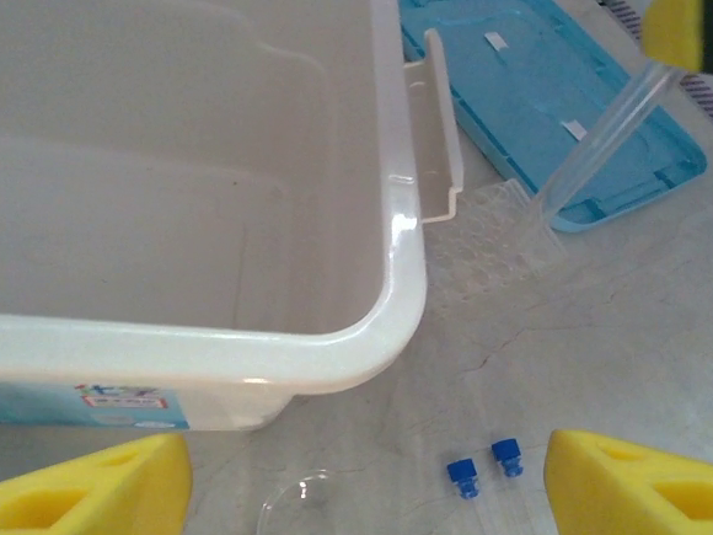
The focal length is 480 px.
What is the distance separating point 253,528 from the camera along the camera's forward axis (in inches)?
9.66

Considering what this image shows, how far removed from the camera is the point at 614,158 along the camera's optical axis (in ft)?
1.543

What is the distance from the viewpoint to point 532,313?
0.357 metres

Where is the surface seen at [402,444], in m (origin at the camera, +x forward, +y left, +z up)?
(0.285, -0.028, -0.105)

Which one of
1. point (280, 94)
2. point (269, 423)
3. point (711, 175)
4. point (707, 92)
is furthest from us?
point (707, 92)

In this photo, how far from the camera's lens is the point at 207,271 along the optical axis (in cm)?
31.1

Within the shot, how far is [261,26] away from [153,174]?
131mm

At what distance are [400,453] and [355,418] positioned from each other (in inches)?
1.29

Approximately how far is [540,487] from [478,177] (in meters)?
0.249

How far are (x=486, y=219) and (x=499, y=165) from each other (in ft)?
0.223

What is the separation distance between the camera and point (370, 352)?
0.404 feet

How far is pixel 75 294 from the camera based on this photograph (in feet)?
0.927

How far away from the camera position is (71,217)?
307mm

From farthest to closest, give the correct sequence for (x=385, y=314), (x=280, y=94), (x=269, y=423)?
(x=280, y=94) > (x=269, y=423) > (x=385, y=314)

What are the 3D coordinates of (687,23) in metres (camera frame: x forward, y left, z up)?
(0.148, -0.103, 0.076)

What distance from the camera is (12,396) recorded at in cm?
17.4

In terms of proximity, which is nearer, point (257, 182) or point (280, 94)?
point (280, 94)

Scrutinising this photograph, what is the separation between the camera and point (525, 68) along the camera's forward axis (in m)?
0.513

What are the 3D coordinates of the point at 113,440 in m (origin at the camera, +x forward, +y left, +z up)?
(0.250, 0.127, -0.090)

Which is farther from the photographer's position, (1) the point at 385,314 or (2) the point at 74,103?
(2) the point at 74,103

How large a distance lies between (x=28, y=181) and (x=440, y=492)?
322 millimetres

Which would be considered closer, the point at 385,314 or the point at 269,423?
the point at 385,314

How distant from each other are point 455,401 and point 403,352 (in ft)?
0.148
